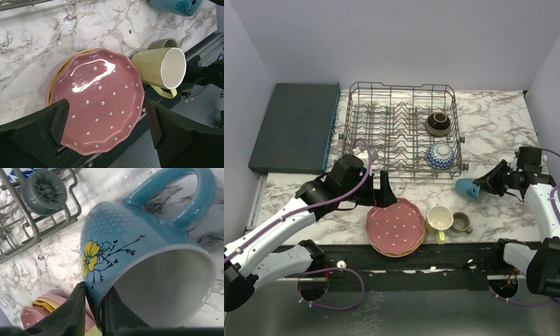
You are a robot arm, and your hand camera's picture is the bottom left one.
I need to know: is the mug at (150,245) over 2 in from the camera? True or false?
true
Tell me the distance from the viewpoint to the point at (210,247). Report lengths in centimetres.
18.7 cm
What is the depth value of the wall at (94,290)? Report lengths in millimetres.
125 mm
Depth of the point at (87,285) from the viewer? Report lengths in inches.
5.3 in
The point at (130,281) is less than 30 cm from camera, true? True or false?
true
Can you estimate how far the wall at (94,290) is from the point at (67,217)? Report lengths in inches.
3.6 in
